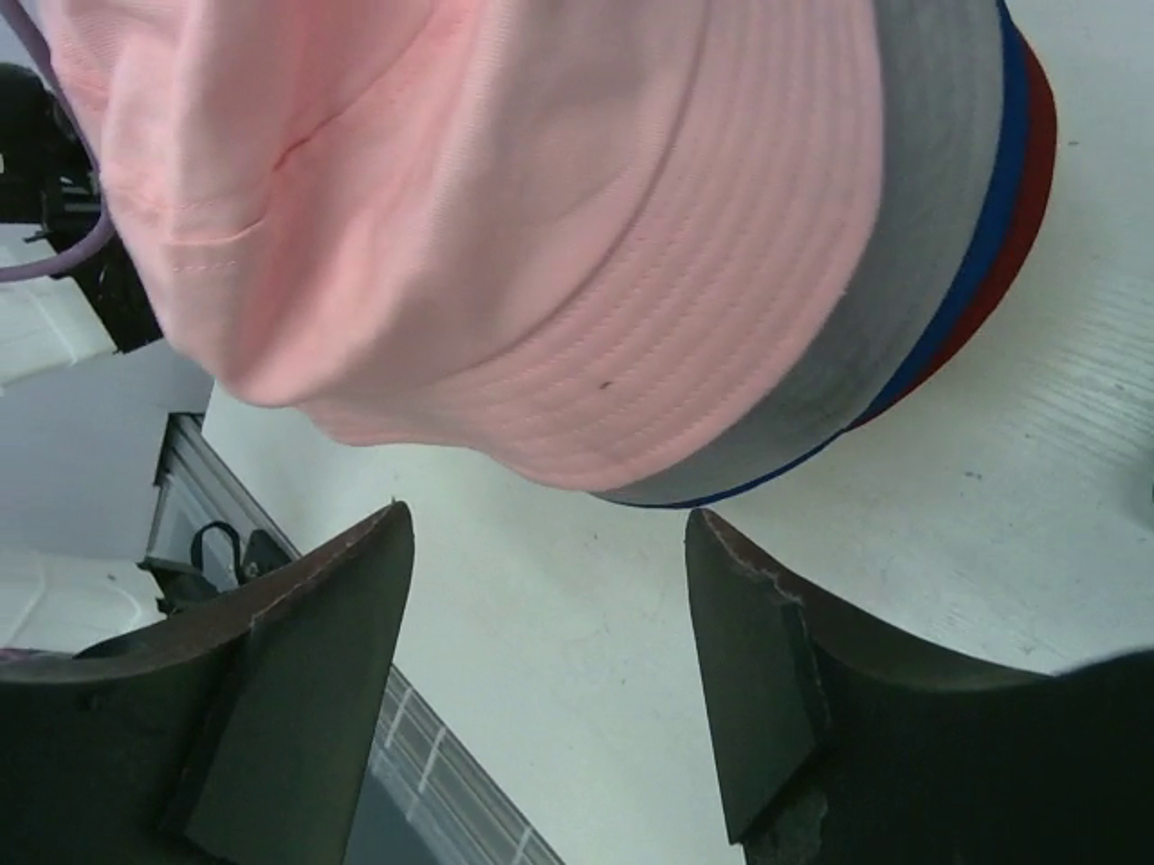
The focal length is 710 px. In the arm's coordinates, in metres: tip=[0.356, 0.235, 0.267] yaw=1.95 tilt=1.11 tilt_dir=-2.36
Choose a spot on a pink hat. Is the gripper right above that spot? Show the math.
Pink hat: at (538, 235)
Spot straight below the gripper: (885, 511)
Offset right in the picture ≈ -0.004 m
Offset up in the picture ≈ 0.063 m
Picture right, in the arm's axes = (cos(yaw), sin(yaw)) = (cos(1.95), sin(1.95)) = (-0.370, 0.929)
Picture up, in the arm's axes = (-sin(yaw), cos(yaw)) = (-0.929, -0.370)
Move = offset right × picture right + offset up × picture up = -0.004 × (-0.370, 0.929) + 0.063 × (-0.929, -0.370) = (-0.057, -0.027) m
Goal = tip + move = (0.356, 0.235) + (-0.057, -0.027) = (0.299, 0.208) m
Distance to move = √((-0.057)² + (-0.027)²) = 0.063 m
Lined up (within 0.02 m)? 0.063 ≥ 0.02, so no
